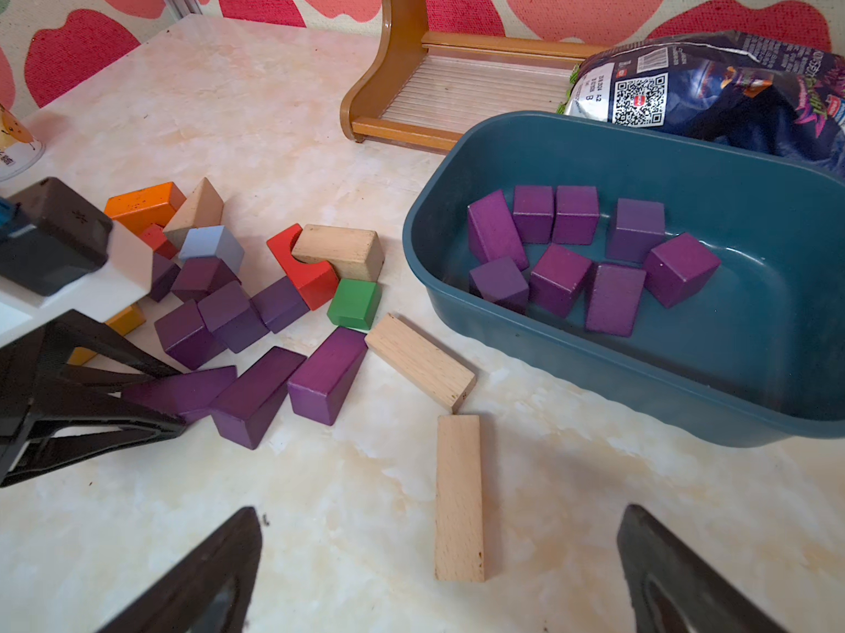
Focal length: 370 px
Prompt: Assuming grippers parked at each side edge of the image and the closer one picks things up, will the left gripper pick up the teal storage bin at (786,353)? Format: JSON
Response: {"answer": "no"}

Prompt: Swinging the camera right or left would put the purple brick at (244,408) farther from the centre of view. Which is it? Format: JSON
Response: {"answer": "right"}

